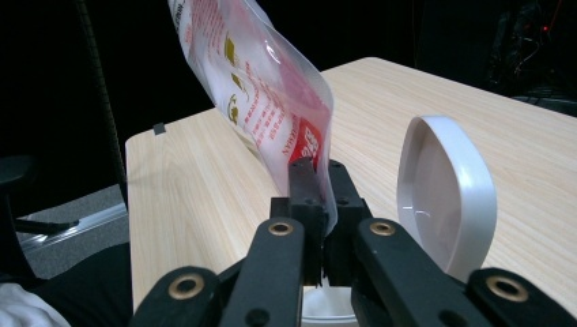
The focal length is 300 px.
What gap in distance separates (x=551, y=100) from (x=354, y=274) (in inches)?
79.94

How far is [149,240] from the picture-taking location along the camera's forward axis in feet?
1.143

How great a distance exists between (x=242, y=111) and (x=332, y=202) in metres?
0.080

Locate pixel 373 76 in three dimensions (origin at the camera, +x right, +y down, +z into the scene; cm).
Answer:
(18.3, -18.5, 63.3)

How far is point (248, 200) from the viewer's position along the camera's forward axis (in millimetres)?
376

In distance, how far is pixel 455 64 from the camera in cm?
144.2

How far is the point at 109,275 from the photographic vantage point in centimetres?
39.9

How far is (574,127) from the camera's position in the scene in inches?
15.54

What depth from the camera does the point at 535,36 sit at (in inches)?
60.72

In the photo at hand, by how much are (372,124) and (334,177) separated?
0.406 m

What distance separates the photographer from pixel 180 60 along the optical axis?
1.169 meters

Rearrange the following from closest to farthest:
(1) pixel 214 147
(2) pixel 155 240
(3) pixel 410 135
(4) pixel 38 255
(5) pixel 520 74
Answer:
(3) pixel 410 135
(2) pixel 155 240
(1) pixel 214 147
(4) pixel 38 255
(5) pixel 520 74

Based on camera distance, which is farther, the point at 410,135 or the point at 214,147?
the point at 214,147

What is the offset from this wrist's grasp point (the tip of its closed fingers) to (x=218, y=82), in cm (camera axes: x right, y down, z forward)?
(-4.4, -4.7, 3.6)

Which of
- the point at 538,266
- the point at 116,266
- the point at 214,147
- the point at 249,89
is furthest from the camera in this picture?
the point at 214,147

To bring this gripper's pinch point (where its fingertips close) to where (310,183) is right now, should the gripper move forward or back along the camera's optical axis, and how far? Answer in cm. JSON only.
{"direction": "back", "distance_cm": 2.1}

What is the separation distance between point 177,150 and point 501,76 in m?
1.769

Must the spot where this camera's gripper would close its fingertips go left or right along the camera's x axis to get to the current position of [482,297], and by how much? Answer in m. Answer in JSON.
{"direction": "right", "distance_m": 0.026}

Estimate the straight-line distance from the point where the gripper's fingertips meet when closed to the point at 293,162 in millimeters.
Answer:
10

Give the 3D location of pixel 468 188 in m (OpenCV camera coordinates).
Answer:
(0.063, 0.009, 0.102)

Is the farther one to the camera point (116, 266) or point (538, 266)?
point (116, 266)

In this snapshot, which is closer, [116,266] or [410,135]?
[410,135]

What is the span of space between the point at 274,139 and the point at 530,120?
18.41 inches

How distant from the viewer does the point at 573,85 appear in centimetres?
149.2

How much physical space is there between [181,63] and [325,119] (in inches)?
48.38

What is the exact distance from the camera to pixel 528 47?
5.169ft

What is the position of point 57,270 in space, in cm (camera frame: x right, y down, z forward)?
(-88.7, 41.3, 113.0)
